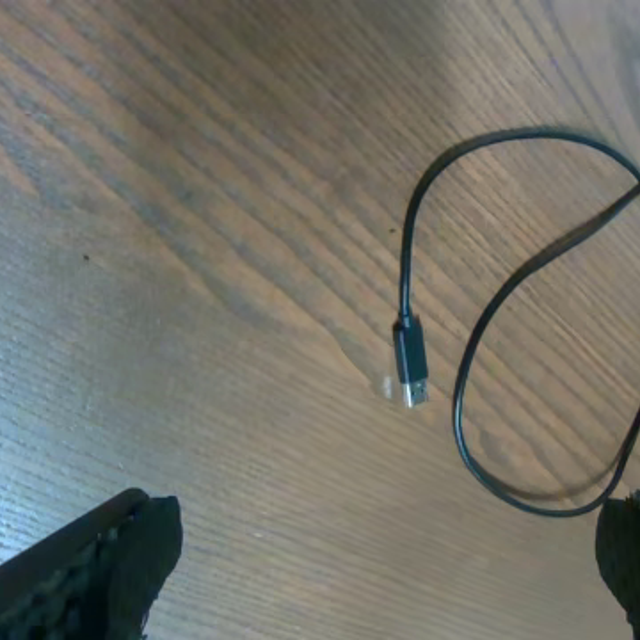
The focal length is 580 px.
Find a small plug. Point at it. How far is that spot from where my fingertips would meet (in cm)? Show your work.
Where the fingertips would meet: pixel (385, 525), depth ≈ 9.5 cm
Small plug: pixel (409, 329), depth ≈ 28.7 cm
Ahead = object depth - fingertip depth = 28.7 - 9.5 = 19.2 cm
Right of the fingertips ≈ 1.0 cm
Down from the fingertips ≈ -2.9 cm
Straight-line distance = √(ahead² + right² + down²) = √(19.2² + 1.0² + (-2.9)²) = 19.4 cm
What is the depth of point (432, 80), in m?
0.276
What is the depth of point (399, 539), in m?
0.307
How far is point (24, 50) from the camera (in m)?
0.193
